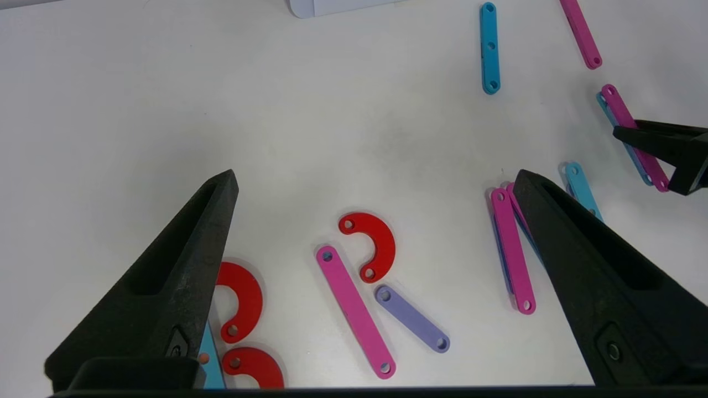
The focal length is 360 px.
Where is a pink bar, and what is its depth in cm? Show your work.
Location: (362, 325)
Endpoints: (322, 247), (389, 377)
Apparent span = √((389 - 322)² + (377 - 247)²) = 146 px
Physical span ≈ 13.2 cm
Distance = focal length × physical span / apparent span = 360 × 13.2 / 146 = 32.5 cm
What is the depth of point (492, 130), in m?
0.402
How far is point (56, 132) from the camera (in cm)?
32.1
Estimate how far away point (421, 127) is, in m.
0.387
